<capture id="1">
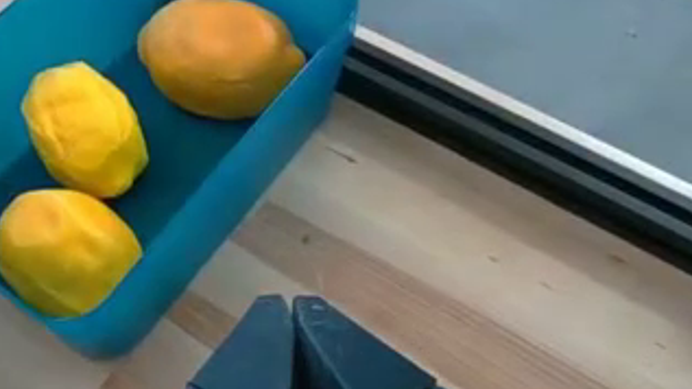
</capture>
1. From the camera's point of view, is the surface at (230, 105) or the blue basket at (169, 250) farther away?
The surface at (230, 105)
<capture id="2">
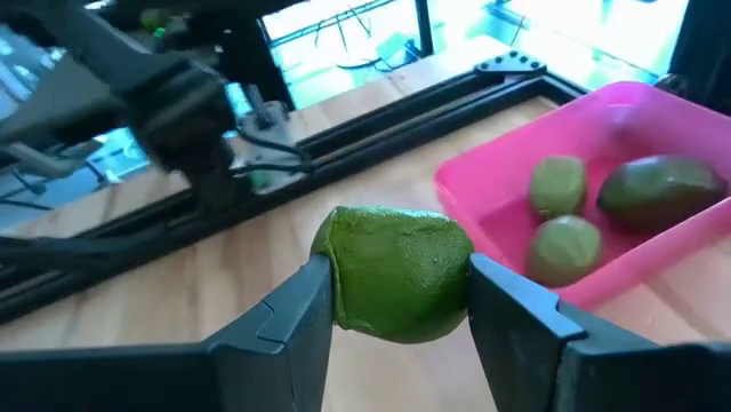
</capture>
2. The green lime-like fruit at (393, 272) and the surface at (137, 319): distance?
33.5 cm
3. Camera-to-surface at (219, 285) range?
34.0 cm
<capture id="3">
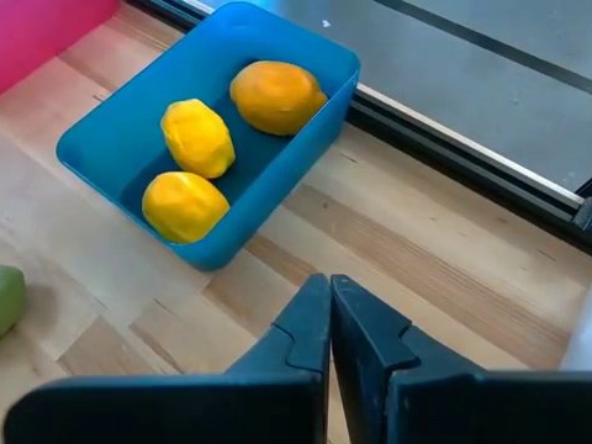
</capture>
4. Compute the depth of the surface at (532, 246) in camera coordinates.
28.4 cm
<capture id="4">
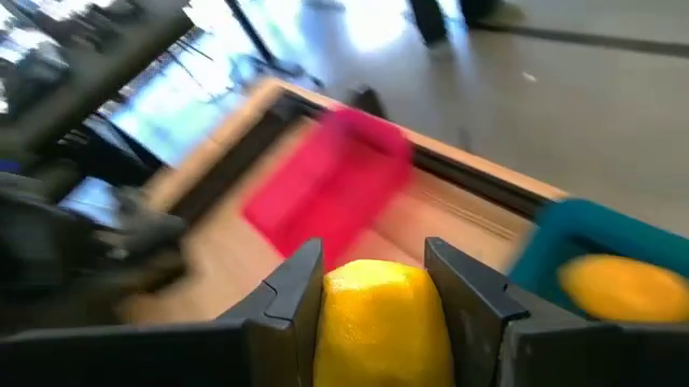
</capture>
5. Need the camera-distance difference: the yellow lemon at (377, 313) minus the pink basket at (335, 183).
-38.6 cm
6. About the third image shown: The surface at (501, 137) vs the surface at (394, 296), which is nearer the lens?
The surface at (394, 296)
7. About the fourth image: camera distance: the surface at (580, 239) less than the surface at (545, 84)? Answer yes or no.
Yes
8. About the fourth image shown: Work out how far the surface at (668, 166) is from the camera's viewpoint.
113.6 cm
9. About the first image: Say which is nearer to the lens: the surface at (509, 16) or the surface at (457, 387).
The surface at (457, 387)
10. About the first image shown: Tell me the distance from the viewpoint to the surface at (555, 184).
32.3 cm
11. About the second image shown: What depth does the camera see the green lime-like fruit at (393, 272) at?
9.7 cm
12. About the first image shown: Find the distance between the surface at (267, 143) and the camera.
28.2 cm
